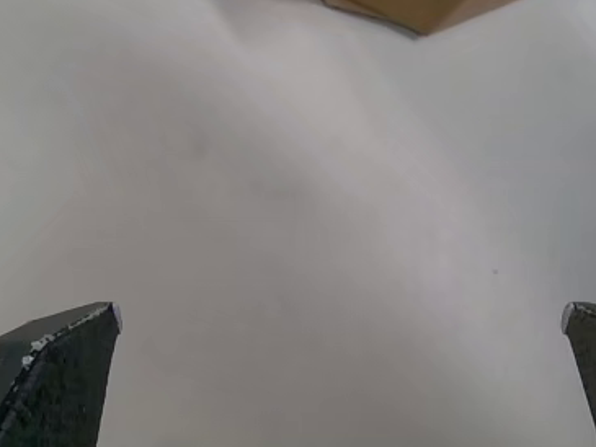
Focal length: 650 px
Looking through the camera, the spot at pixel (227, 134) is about 17.0 centimetres away.
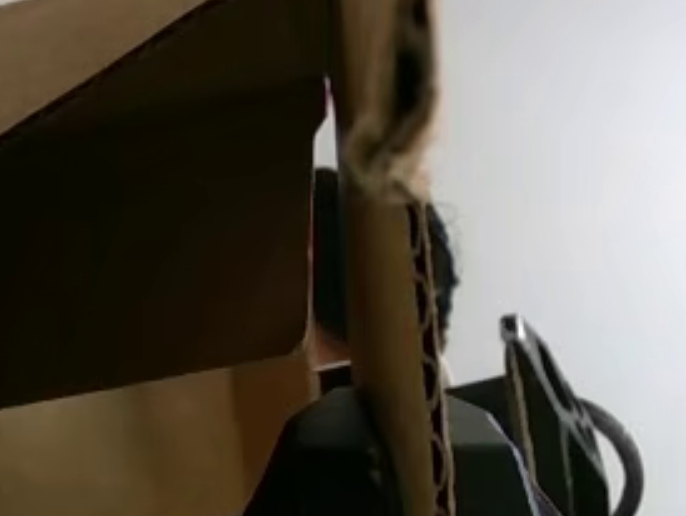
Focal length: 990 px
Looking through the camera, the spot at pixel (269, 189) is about 11.0 centimetres away.
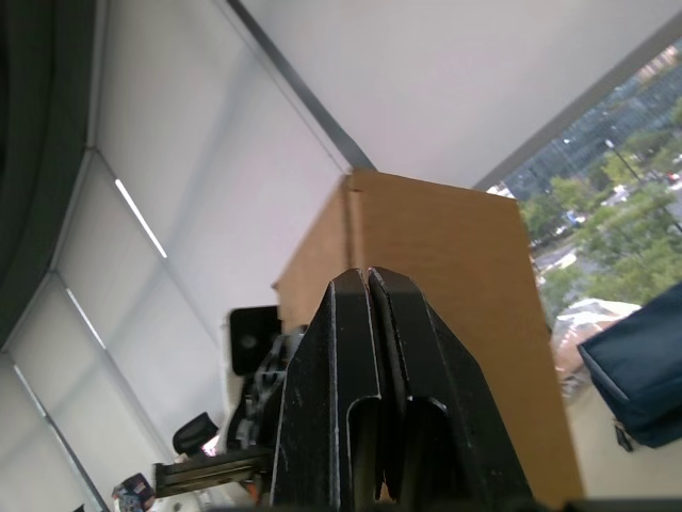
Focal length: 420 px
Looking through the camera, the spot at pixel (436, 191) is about 13.2 centimetres away.
